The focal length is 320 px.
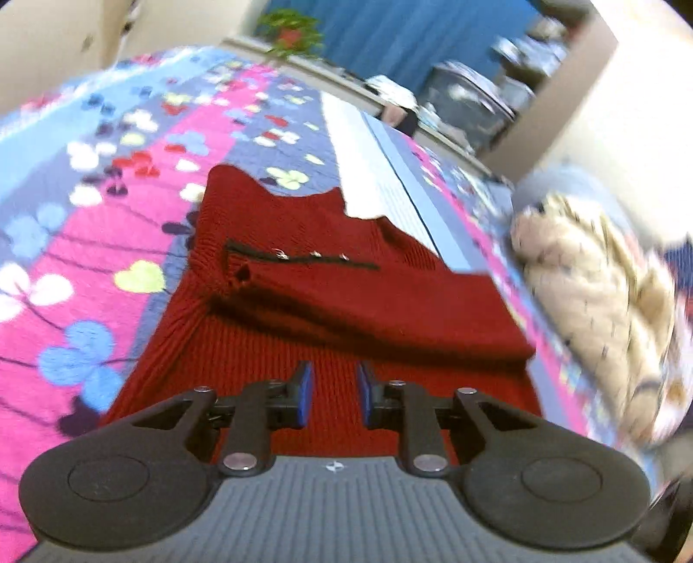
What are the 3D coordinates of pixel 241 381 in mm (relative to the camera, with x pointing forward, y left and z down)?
(212, 66, 64)

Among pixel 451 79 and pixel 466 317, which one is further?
pixel 451 79

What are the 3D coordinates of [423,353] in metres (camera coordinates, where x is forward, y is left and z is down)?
(0.305, -0.085, 0.063)

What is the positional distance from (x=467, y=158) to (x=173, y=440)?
7.756 feet

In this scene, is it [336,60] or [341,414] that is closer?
[341,414]

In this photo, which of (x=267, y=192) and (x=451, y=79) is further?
(x=451, y=79)

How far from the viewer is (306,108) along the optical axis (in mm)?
888

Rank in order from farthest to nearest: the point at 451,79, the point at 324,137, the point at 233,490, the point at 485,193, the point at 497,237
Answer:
the point at 451,79
the point at 485,193
the point at 497,237
the point at 324,137
the point at 233,490

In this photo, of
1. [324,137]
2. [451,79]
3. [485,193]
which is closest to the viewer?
[324,137]

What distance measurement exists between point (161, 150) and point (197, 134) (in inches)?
3.93

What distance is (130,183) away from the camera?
11.90 inches

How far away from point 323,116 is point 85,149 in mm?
764

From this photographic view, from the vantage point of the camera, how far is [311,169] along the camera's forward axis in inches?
22.11

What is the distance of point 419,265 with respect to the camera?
454 millimetres

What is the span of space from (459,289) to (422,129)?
185.7 cm

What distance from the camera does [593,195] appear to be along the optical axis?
80.9 cm

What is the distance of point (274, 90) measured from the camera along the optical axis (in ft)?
2.911

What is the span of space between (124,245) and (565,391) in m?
0.762

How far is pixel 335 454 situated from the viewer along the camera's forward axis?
0.209 m

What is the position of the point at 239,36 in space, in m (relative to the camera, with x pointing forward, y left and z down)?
(1.413, 0.577, -1.502)

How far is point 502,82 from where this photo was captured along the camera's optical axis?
2054 mm

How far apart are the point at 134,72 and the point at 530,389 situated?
0.997 m

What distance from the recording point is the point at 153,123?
0.414 m
